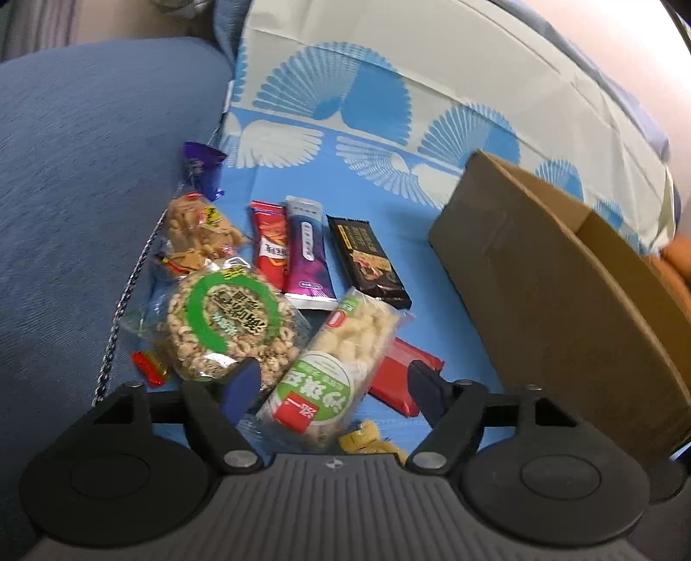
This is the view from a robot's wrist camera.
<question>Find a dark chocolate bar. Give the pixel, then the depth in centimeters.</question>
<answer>(367, 263), 28.0 cm</answer>
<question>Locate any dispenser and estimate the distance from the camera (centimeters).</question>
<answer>not visible</answer>
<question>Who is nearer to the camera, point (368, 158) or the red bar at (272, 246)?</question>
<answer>the red bar at (272, 246)</answer>
